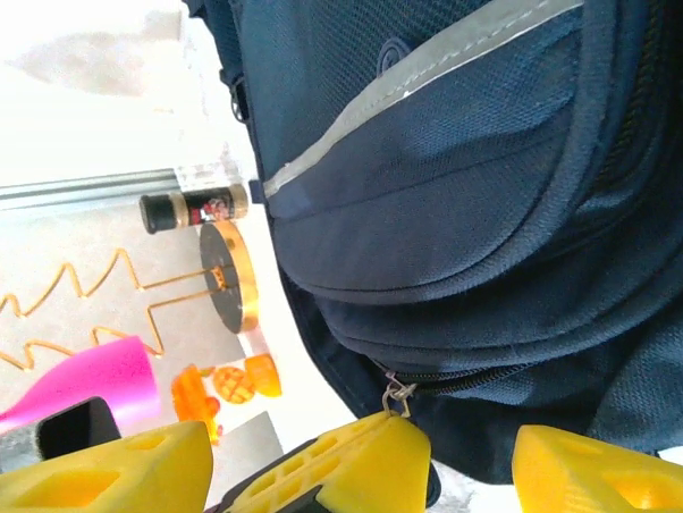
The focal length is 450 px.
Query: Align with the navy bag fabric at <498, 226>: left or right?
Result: right
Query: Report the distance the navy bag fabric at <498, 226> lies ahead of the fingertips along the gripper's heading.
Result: approx. 2.7 centimetres
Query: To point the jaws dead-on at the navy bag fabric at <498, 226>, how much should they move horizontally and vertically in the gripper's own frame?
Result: right: 3.0 centimetres and up: 4.0 centimetres
